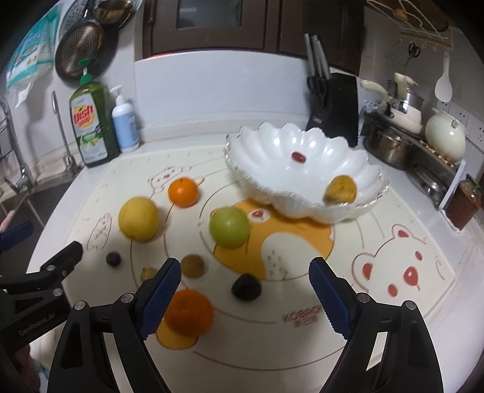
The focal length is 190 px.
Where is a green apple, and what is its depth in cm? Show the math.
Location: (229, 227)
Opposite edges: (229, 206), (229, 248)
Apparent size = 248 - 206 = 42 px
Physical size ≈ 4.9 cm
Distance from the camera = focal length · physical size / apparent size = 190 · 4.9 / 42 = 22.2 cm
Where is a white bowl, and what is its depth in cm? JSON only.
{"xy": [272, 193], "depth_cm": 20.5}
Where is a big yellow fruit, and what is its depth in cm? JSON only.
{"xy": [138, 218], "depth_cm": 18.9}
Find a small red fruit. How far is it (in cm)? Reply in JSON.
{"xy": [299, 156], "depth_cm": 36.8}
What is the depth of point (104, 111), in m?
0.306
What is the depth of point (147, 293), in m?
0.073
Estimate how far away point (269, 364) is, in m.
0.123
